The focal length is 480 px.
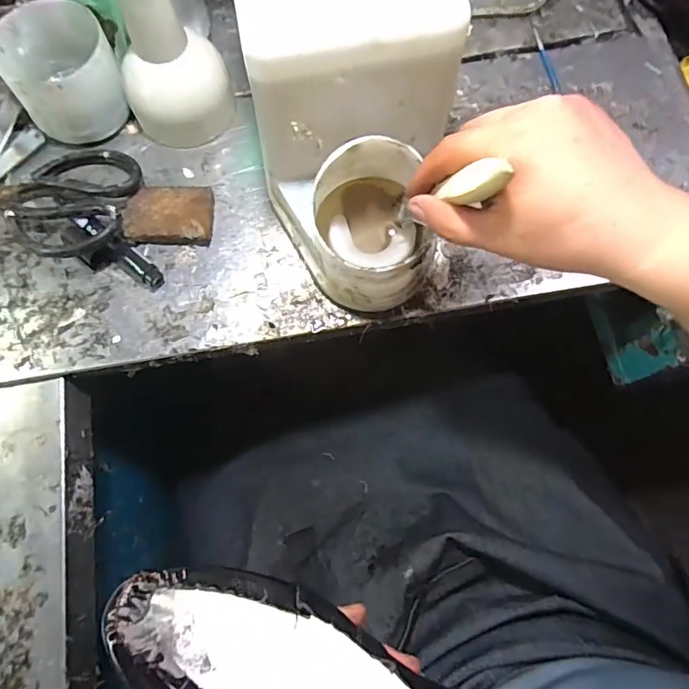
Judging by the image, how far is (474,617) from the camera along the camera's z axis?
425 mm

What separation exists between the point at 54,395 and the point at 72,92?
0.24 metres

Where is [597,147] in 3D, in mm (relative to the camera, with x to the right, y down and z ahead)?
(121, -94, 233)

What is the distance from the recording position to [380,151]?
13.19 inches

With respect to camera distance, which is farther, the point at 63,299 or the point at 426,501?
the point at 426,501

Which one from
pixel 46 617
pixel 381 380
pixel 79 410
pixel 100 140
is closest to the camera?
pixel 46 617

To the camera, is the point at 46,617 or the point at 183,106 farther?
the point at 183,106

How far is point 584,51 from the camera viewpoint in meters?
0.46

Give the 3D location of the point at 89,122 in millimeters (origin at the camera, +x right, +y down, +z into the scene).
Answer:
(-217, -188, 408)

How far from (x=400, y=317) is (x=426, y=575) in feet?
0.75

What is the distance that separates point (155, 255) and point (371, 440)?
0.31 m

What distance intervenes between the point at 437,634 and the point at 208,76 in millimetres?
520

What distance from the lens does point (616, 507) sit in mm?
463

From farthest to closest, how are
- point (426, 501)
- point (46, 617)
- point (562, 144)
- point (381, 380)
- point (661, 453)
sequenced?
point (661, 453)
point (381, 380)
point (426, 501)
point (46, 617)
point (562, 144)

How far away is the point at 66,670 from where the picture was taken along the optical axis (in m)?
0.32

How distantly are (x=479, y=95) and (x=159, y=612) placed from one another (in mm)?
471

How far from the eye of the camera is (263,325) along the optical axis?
0.38 meters

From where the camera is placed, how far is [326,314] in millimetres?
387

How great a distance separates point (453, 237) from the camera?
0.27 metres

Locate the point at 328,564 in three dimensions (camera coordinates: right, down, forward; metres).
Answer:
(-0.016, 0.219, 0.469)

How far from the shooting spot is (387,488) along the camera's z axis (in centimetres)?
53.4

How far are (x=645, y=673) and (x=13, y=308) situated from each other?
0.56m

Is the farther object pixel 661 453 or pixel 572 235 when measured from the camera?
pixel 661 453
